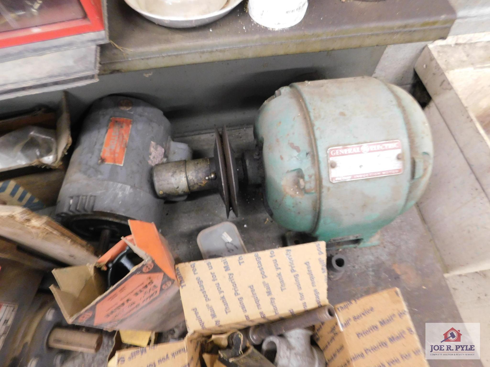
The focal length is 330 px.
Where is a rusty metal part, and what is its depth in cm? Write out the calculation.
Position in the image: (231, 171)
Edge pixels: (225, 126), (236, 215)
Size in pixels = sqrt((236 - 225)^2 + (215 - 126)^2) = 90 px
True size ≈ 14.7 cm
Distance from the camera = focal length * true size / size in pixels = 330 * 14.7 / 90 = 53.9 cm
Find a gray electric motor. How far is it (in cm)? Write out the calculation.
Position in the image: (116, 169)
Edge pixels: (85, 238), (144, 102)
Size in pixels = sqrt((144 - 85)^2 + (238 - 102)^2) = 148 px
True size ≈ 27.1 cm
Distance from the camera = focal length * true size / size in pixels = 330 * 27.1 / 148 = 60.4 cm
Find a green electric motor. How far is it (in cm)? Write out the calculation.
Position in the image: (342, 156)
Edge pixels: (264, 168), (432, 145)
Size in pixels = sqrt((432 - 264)^2 + (168 - 145)^2) = 170 px
True size ≈ 26.4 cm
Distance from the camera = focal length * true size / size in pixels = 330 * 26.4 / 170 = 51.2 cm
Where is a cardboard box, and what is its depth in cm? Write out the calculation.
Position in the image: (252, 287)
Edge pixels: (183, 302), (325, 271)
Size in pixels = sqrt((325 - 183)^2 + (302 - 271)^2) = 145 px
True size ≈ 21.5 cm
Distance from the camera = focal length * true size / size in pixels = 330 * 21.5 / 145 = 48.9 cm
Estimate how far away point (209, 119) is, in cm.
80.3
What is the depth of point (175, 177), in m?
0.626
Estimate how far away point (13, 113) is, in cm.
62.5
